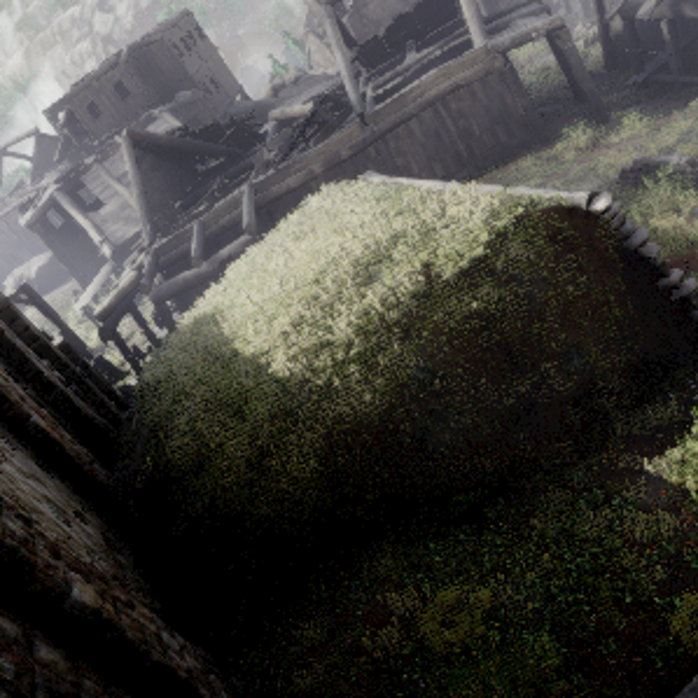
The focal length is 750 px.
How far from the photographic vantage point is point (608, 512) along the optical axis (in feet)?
28.0

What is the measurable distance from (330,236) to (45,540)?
777 cm

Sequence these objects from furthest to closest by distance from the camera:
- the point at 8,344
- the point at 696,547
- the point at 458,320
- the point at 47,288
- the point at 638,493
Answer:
the point at 47,288 → the point at 8,344 → the point at 458,320 → the point at 638,493 → the point at 696,547

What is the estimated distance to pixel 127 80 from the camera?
52784mm

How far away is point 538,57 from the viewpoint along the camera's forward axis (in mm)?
41777

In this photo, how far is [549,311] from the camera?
10.3 metres

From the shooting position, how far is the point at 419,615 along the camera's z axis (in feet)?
25.8

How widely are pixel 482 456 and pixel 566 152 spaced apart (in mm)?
17259

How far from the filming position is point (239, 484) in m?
10.5

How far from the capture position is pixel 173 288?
1097 inches

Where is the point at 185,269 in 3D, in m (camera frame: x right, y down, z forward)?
(-5.91, -2.65, 30.02)

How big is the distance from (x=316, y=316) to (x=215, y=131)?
24884 millimetres

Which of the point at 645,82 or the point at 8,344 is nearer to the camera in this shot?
the point at 8,344

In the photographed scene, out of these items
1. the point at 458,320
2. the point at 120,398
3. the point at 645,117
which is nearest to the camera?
the point at 458,320

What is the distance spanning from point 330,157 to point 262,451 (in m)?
18.9

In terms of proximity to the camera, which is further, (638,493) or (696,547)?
(638,493)

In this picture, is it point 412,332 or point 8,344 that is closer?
point 412,332

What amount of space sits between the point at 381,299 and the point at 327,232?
123 inches

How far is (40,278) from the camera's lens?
58.4m

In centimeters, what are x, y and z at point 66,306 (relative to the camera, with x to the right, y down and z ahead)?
(-1741, -206, 5087)

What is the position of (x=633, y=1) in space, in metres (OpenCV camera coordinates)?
(9.74, -11.36, 26.97)

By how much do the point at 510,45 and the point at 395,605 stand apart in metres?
21.8

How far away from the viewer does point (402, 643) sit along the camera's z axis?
25.0 ft
